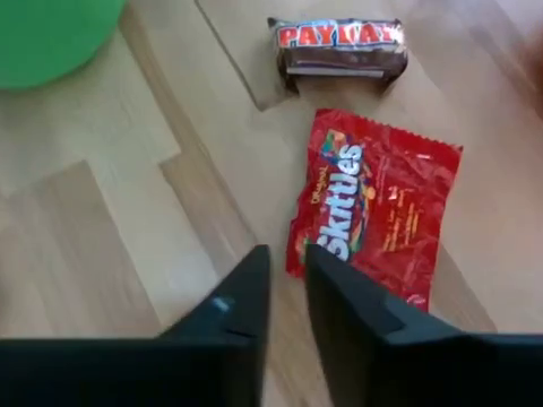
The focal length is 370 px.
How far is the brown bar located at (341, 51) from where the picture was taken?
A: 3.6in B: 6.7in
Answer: B
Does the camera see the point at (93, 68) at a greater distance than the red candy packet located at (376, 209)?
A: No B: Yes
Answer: B
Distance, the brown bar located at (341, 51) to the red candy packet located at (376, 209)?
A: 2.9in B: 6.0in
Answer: A
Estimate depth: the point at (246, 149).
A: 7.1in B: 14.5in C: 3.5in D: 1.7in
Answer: A
